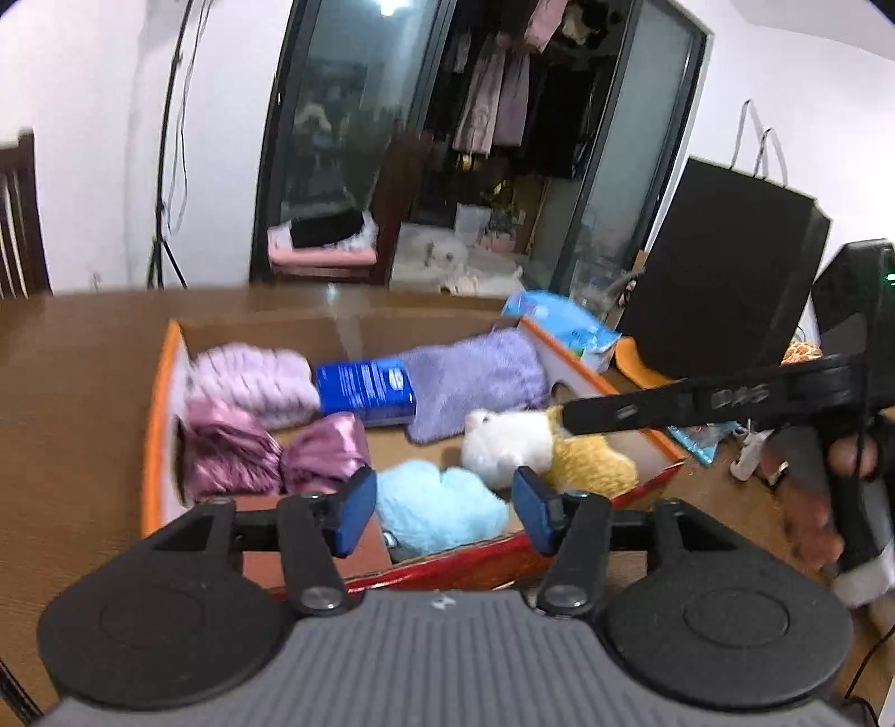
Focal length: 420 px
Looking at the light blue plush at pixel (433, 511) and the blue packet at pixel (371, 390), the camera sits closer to the light blue plush.
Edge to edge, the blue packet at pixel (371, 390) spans 7.1 cm.
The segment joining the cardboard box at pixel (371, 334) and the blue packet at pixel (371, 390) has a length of 5.6 cm.
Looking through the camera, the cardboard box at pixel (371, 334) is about 34.8 cm away.
